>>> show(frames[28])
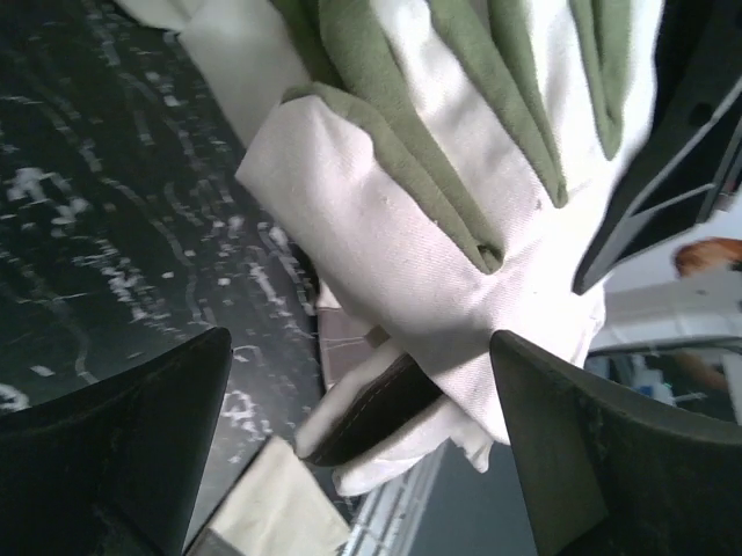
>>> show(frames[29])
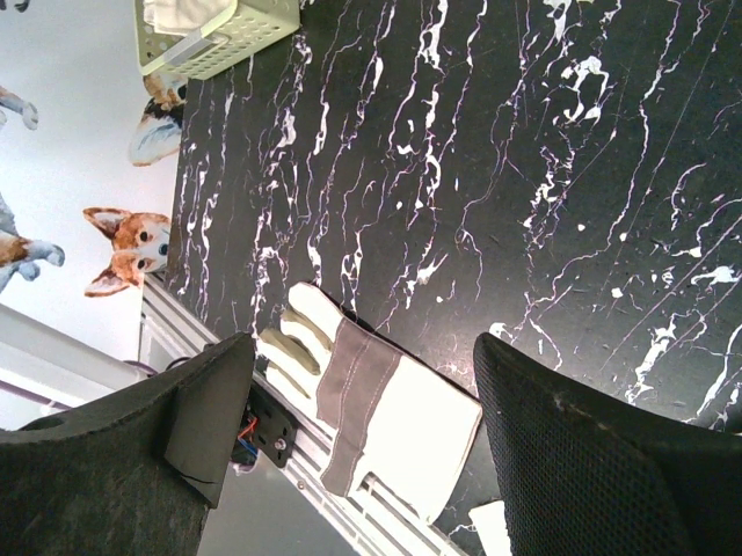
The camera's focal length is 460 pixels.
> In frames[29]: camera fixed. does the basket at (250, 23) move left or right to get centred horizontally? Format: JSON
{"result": "right"}
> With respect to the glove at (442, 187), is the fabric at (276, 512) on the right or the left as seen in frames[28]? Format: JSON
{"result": "left"}
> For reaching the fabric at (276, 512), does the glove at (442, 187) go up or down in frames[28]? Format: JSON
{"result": "down"}
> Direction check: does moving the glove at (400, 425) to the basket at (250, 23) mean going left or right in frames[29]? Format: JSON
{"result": "left"}
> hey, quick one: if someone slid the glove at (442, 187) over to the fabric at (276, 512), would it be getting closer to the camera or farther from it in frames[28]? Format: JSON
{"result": "farther"}
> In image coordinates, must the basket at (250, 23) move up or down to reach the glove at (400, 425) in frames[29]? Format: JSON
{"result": "down"}
